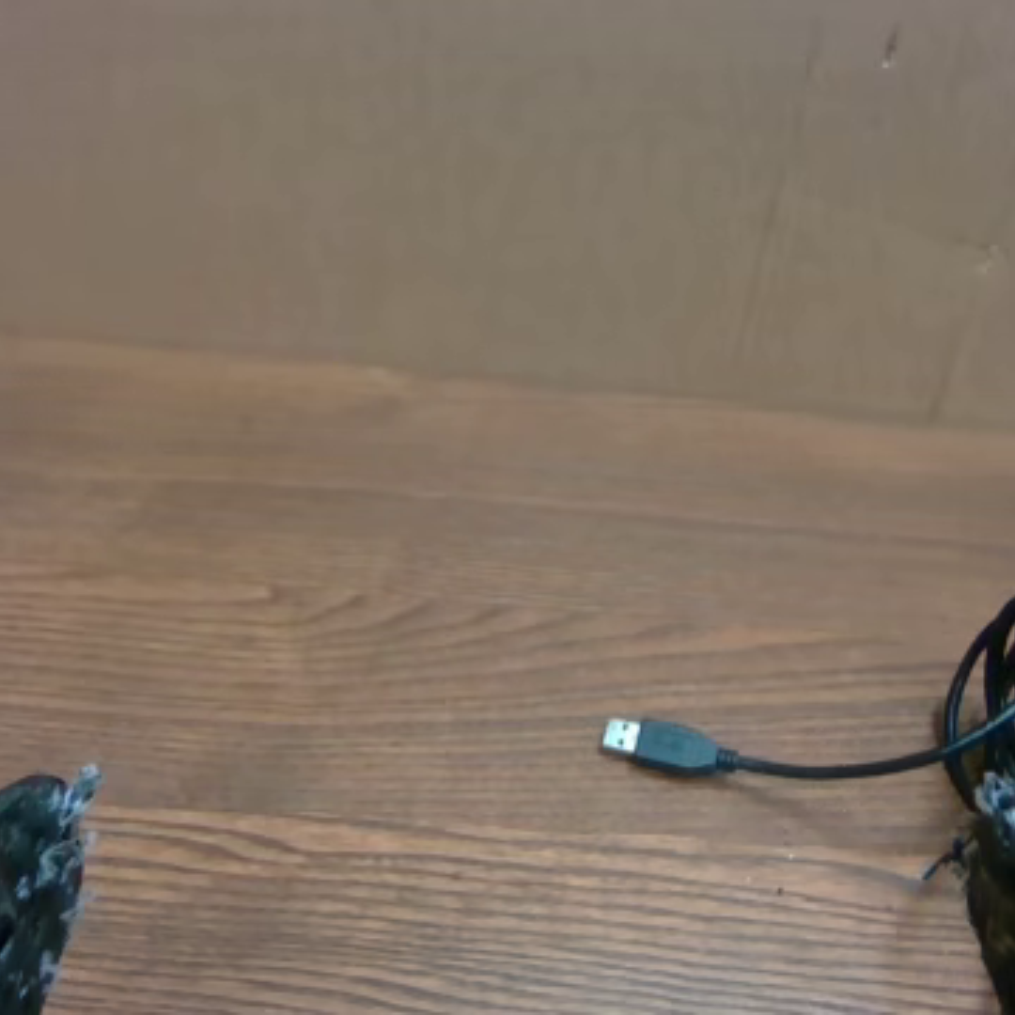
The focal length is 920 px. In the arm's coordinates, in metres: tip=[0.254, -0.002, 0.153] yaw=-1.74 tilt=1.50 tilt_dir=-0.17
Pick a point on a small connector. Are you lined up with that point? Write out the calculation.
Small connector: pixel (669, 748)
Spot straight below the gripper: below the image
Error right in the image: about 0.065 m
Error up in the image: about 0.176 m
Image right, in the arm's axes = (cos(yaw), sin(yaw)) = (cos(-1.74), sin(-1.74)) = (-0.168, -0.986)
Image up, in the arm's axes = (-sin(yaw), cos(yaw)) = (0.986, -0.168)
Move = error right * image right + error up * image up = 0.065 * (-0.168, -0.986) + 0.176 * (0.986, -0.168) = (0.163, -0.094) m
New position = tip + move = (0.254, -0.002) + (0.163, -0.094) = (0.417, -0.096) m
Distance to move = sqrt(0.163^2 + (-0.094)^2) = 0.188 m
Lined up (within 0.02 m)? 0.188 >= 0.02, so no
